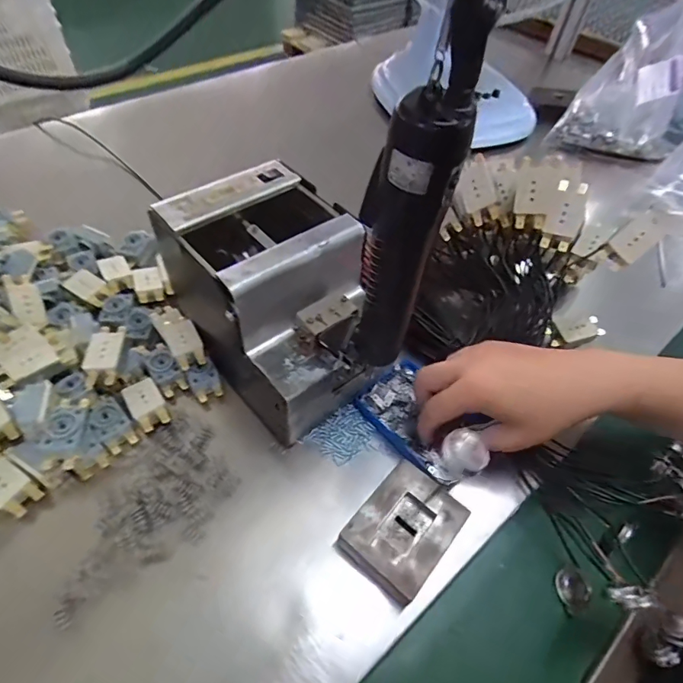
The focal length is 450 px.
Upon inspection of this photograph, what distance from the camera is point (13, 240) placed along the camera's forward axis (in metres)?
0.511

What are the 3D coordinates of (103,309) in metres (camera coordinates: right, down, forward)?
(-0.236, -0.031, 0.451)

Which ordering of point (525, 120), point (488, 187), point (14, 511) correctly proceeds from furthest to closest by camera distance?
point (525, 120) → point (488, 187) → point (14, 511)

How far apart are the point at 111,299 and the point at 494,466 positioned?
1.329ft

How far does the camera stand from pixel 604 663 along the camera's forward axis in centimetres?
32.2

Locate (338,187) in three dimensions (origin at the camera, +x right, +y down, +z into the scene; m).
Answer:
(-0.004, -0.167, 0.493)

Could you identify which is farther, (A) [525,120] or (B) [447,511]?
(A) [525,120]

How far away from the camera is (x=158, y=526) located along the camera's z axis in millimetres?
342

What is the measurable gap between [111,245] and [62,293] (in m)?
0.077

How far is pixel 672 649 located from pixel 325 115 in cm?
50.4

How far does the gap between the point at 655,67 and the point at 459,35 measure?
33.64 inches

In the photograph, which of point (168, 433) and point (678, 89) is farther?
point (678, 89)

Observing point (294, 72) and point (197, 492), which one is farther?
point (294, 72)

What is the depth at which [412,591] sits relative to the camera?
0.302 meters

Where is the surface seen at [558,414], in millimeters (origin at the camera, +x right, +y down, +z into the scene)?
(163, 55, 341)

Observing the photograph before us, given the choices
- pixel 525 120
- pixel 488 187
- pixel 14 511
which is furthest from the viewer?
pixel 525 120

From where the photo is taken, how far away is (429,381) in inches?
14.82

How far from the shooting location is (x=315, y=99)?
42.6 cm

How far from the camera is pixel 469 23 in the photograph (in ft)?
0.604

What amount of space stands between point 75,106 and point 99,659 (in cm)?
218.7

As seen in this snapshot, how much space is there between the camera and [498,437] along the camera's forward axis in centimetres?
35.3

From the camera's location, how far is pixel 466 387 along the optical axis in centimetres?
34.8

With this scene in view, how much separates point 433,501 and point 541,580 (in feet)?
0.390
